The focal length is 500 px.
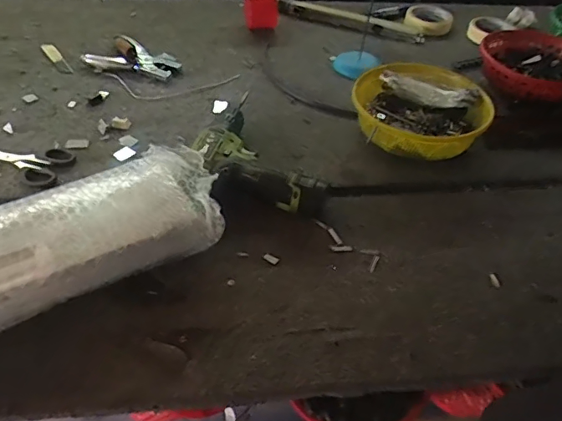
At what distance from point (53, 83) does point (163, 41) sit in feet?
0.766

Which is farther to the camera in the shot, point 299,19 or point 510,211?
point 299,19

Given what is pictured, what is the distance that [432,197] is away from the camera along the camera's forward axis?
0.655m

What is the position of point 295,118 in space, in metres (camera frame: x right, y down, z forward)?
(0.022, -0.140, 0.753)

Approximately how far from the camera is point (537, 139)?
2.435ft

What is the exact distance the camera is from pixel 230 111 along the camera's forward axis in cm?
69.8

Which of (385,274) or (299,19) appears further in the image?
(299,19)

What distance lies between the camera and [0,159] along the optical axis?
0.647 metres

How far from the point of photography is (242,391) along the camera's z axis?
0.458m

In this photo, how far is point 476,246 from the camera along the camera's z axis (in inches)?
23.50

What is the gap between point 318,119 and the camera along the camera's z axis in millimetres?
753

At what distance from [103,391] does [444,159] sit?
498mm

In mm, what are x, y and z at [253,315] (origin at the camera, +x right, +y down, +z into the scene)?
(-28, 108, 513)

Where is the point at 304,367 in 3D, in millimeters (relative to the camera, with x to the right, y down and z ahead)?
(23, 149, 474)

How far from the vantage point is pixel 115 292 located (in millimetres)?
525

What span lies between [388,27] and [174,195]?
2.096 ft

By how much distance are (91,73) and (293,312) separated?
0.536 m

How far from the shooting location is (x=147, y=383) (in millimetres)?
454

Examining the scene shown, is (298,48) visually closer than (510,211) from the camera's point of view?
No

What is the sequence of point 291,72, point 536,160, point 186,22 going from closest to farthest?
point 536,160 < point 291,72 < point 186,22

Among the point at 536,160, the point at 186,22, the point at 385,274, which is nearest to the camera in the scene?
the point at 385,274

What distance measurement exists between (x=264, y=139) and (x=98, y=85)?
29.1cm

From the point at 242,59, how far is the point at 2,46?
15.87 inches
